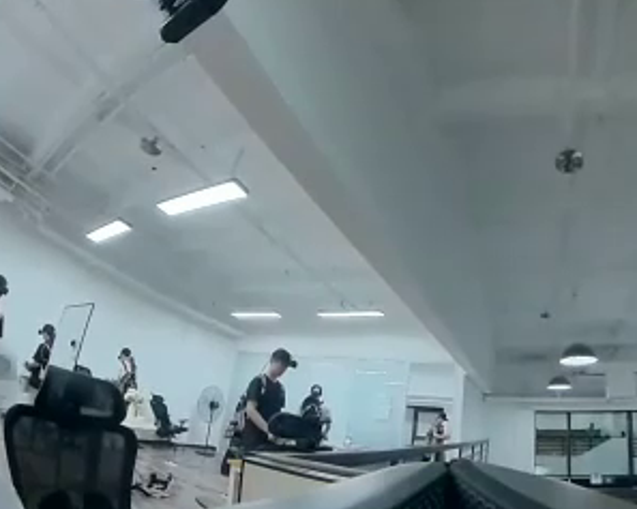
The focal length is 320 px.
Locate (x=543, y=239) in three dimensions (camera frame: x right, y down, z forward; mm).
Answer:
(2705, -273, 3353)

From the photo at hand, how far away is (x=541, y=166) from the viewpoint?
2.59 m

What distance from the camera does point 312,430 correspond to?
155.4cm

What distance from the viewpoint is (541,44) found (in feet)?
5.84

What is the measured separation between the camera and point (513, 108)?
2.28m

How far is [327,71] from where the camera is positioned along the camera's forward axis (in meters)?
1.43

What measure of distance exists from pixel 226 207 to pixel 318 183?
11.846 feet

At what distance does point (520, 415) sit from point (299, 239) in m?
5.61

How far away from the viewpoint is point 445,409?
490.5cm

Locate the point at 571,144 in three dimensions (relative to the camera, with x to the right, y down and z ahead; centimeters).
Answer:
(213.4, -109.5, 227.0)

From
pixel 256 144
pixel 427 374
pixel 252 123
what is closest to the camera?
pixel 252 123

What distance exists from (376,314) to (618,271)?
397.2 centimetres

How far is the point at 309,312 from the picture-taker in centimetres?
702.1

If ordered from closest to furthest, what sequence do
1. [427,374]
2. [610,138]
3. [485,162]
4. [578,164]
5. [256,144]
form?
[578,164] → [610,138] → [485,162] → [256,144] → [427,374]

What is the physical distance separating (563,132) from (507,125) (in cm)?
50.8

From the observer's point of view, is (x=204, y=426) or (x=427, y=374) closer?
(x=427, y=374)

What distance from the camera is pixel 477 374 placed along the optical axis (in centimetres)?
465.3

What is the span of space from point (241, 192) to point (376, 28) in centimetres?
171.9

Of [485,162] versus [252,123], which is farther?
[485,162]

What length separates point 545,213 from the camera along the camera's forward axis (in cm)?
302.6

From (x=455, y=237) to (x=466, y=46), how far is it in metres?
1.87

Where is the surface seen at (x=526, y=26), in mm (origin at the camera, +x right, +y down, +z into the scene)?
(1250, -1659, 1739)
